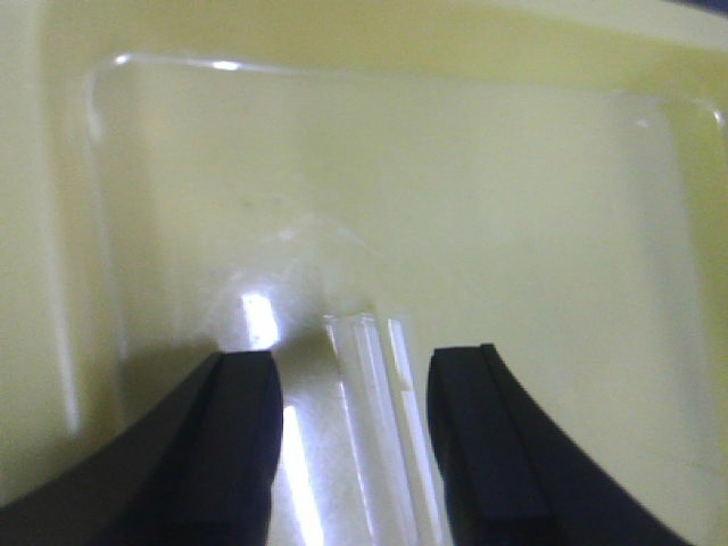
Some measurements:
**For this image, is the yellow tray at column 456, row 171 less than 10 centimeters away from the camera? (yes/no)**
No

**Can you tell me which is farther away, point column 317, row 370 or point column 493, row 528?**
Point column 317, row 370

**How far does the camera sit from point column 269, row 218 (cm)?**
~15.9 centimeters

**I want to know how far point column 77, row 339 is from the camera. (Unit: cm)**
~10.9 centimeters

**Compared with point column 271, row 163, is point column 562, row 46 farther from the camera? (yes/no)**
Yes

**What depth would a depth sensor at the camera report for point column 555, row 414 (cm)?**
~21.2 centimeters

